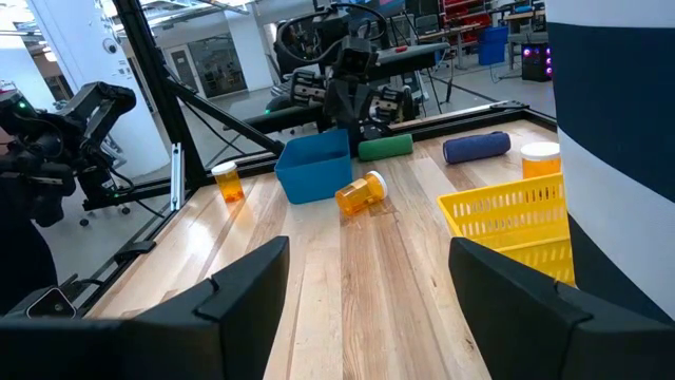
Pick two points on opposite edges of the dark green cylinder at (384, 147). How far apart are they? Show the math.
Real size ~ 11.0 cm
Edge pixels: (359, 152), (412, 142)
Size in pixels = sqrt((412 - 359)**2 + (152 - 142)**2) = 54 px
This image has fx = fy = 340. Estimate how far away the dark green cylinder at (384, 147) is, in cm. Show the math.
Distance from the camera = focal length * real size / size in pixels = 340 * 11.0 / 54 = 69.3 cm
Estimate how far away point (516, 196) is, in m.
0.367
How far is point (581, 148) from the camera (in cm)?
21.2
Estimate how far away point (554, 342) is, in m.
0.061
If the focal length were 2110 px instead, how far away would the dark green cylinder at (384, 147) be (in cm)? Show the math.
Distance from the camera = focal length * real size / size in pixels = 2110 * 11.0 / 54 = 429.8 cm
